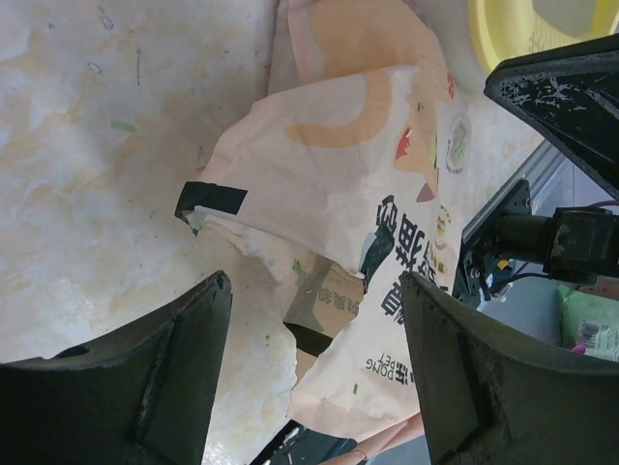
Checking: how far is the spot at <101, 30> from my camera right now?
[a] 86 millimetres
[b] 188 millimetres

[b] 188 millimetres

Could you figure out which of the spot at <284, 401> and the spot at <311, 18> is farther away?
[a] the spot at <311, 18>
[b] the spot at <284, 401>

[b] the spot at <284, 401>

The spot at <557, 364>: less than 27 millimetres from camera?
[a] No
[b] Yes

[a] No

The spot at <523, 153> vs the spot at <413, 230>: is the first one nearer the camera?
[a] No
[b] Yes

[a] No

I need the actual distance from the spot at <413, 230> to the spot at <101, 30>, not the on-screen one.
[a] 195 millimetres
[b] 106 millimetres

[a] 195 millimetres

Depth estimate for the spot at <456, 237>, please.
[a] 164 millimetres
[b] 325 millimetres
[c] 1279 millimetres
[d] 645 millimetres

[b] 325 millimetres

